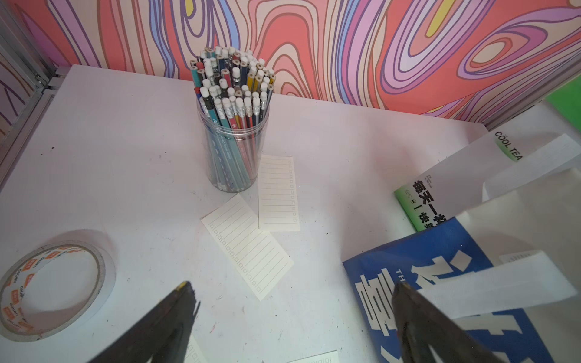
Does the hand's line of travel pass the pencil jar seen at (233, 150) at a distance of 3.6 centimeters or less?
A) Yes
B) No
B)
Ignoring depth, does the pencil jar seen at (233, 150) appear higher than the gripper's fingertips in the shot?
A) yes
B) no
A)
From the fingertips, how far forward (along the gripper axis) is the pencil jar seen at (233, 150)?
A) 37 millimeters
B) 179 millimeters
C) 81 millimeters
B)
